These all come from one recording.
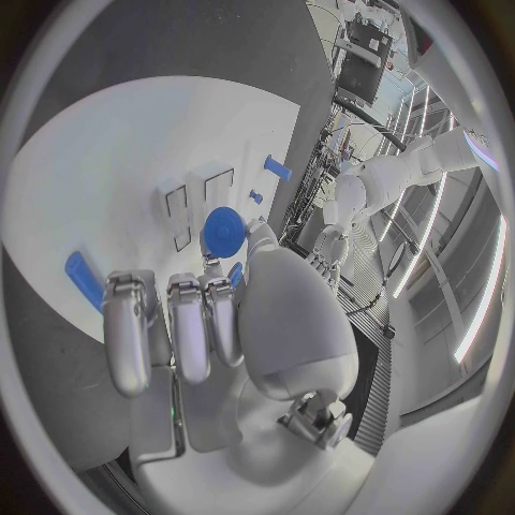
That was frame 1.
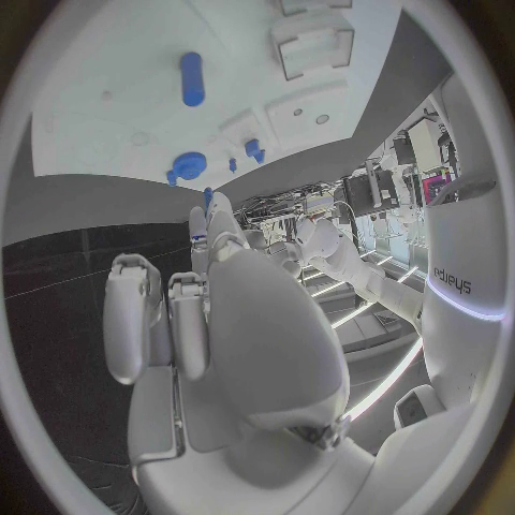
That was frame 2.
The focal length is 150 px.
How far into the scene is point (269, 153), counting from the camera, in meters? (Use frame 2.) 0.268 m
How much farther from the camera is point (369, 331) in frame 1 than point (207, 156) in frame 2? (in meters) 0.864 m
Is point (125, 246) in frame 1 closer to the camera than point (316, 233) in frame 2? yes
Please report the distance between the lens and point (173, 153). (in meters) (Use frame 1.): 0.090 m
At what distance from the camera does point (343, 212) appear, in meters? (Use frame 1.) 0.299 m
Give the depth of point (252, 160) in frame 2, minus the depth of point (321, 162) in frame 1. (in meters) -0.342 m
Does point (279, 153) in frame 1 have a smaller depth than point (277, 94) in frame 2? no
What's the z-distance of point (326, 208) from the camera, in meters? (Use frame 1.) 0.313 m
